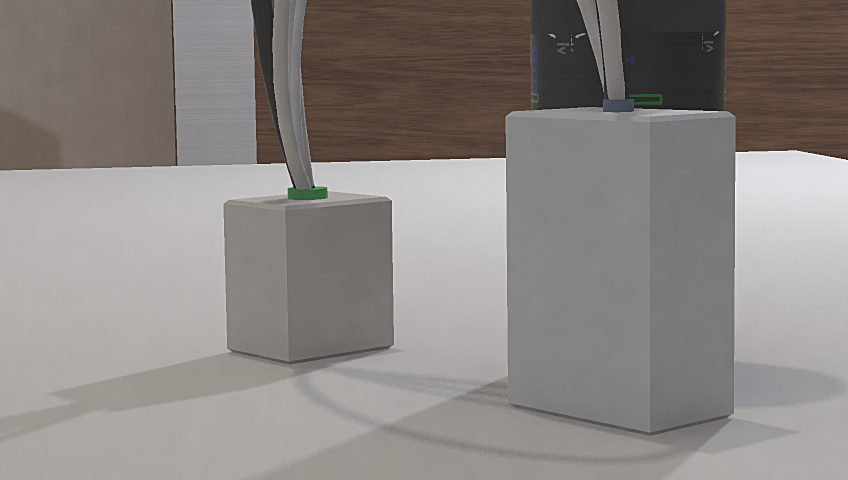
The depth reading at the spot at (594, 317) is 29 inches.
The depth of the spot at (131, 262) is 50 inches.
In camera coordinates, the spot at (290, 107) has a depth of 34 inches.
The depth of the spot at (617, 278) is 28 inches.
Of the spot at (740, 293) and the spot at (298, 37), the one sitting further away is the spot at (740, 293).
